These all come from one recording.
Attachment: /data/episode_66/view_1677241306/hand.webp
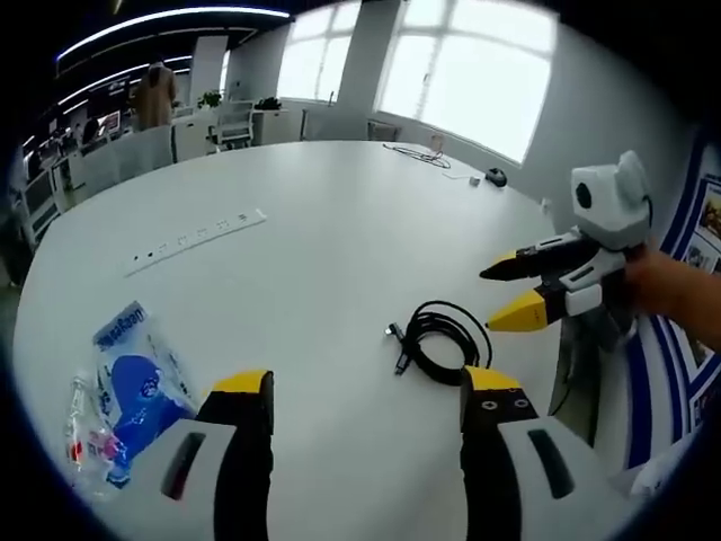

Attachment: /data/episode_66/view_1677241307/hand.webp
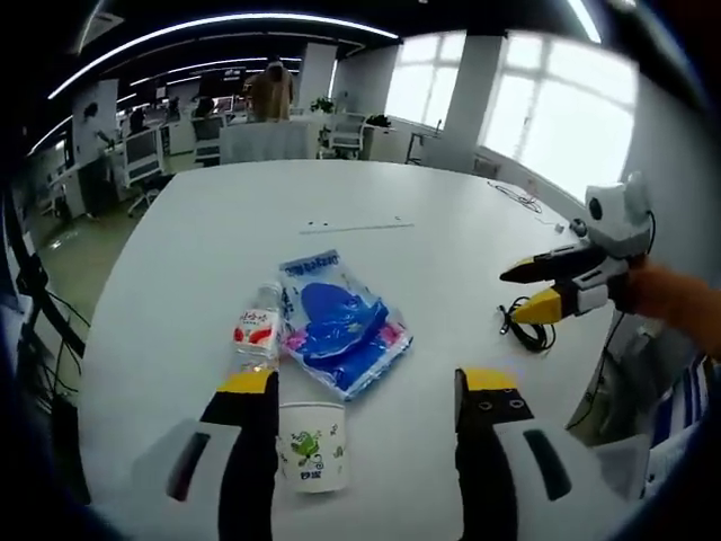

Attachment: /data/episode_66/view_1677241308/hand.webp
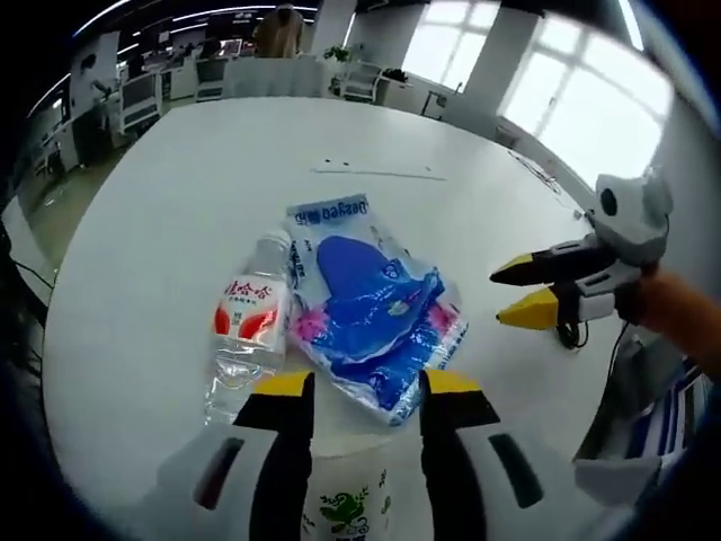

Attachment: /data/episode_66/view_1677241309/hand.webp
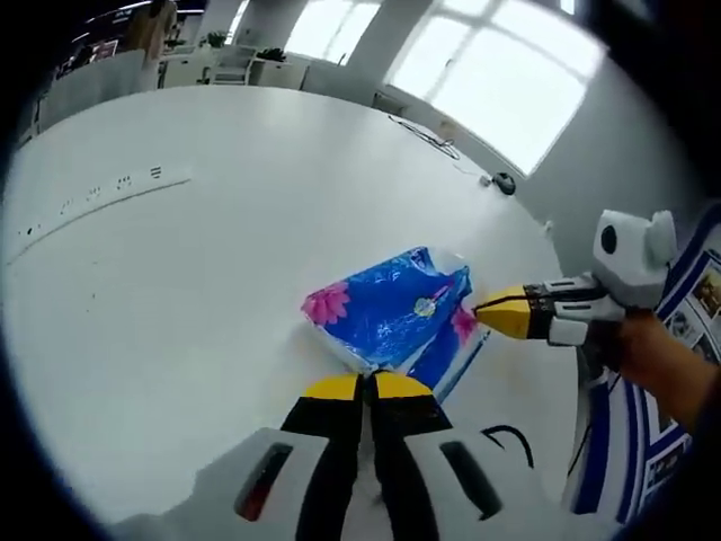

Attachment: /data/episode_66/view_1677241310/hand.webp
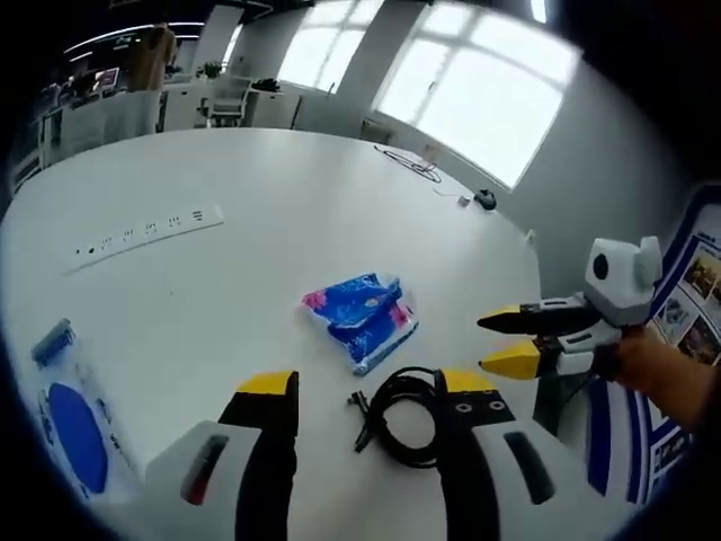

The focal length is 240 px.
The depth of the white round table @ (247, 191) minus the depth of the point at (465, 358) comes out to 90 mm.
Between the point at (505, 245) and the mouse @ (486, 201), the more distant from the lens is the mouse @ (486, 201).
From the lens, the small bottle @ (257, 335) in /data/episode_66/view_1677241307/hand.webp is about 222 mm away.
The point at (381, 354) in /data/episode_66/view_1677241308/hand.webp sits 158 mm from the camera.
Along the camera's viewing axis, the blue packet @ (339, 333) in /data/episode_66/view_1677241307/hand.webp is 272 mm out.
